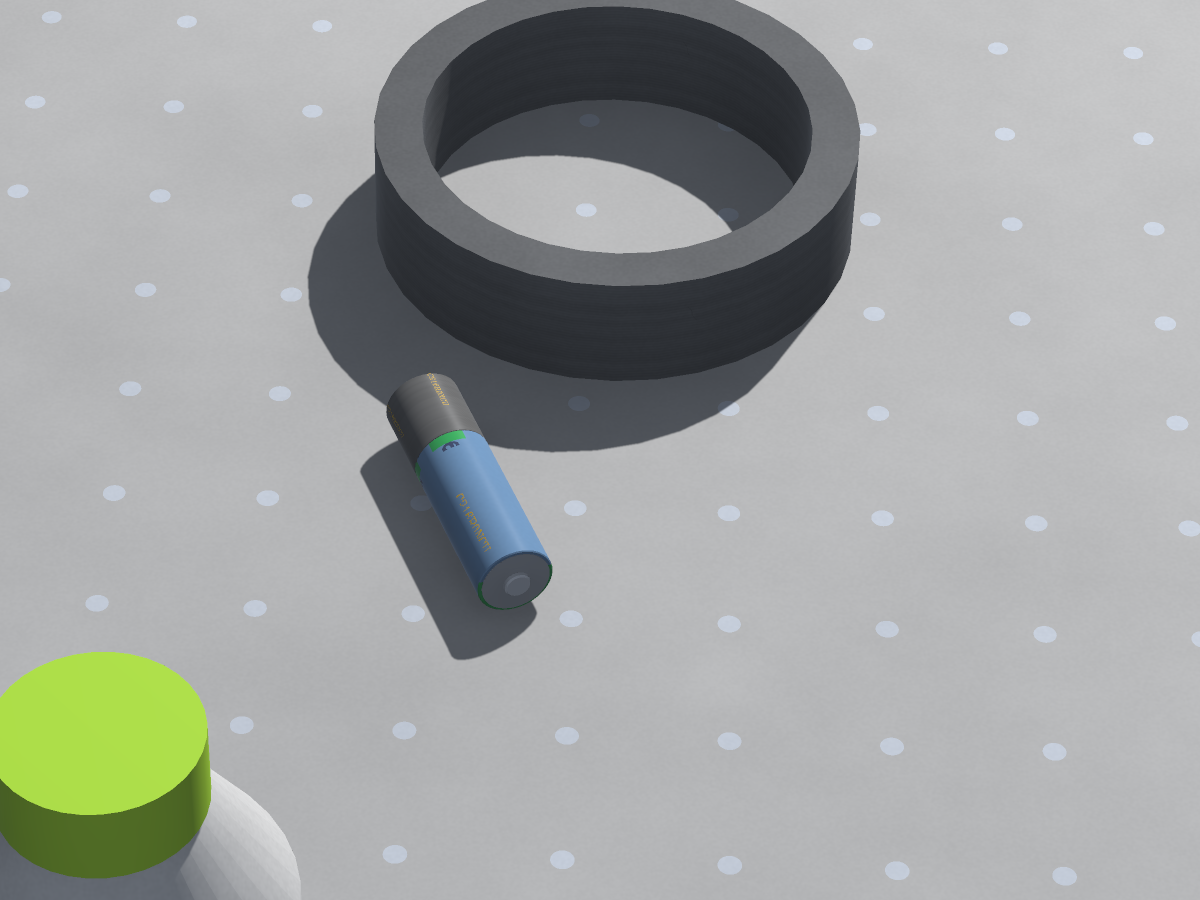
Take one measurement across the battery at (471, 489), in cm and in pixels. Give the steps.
Physical size ~ 1.4 cm
Opposite edges: (434, 509), (503, 473)
Size in the image = sqrt((503 - 434)**2 + (509 - 473)**2) = 78 px
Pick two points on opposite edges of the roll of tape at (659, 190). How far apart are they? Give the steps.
Physical size ~ 9.3 cm
Opposite edges: (375, 190), (855, 190)
Size in the image = 855 - 375 = 480 px
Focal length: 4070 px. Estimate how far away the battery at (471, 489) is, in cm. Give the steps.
Distance = focal length * physical size / size in the image = 4070 * 1.4 / 78 = 73.1 cm
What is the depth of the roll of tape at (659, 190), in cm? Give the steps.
Distance = focal length * physical size / size in the image = 4070 * 9.3 / 480 = 78.9 cm
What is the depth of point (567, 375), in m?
0.774
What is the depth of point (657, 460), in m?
0.758
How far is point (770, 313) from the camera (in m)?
0.776
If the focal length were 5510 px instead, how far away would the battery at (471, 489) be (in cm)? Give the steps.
Distance = focal length * physical size / size in the image = 5510 * 1.4 / 78 = 98.9 cm
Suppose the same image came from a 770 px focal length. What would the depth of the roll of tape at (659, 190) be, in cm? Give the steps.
Distance = focal length * physical size / size in the image = 770 * 9.3 / 480 = 14.9 cm
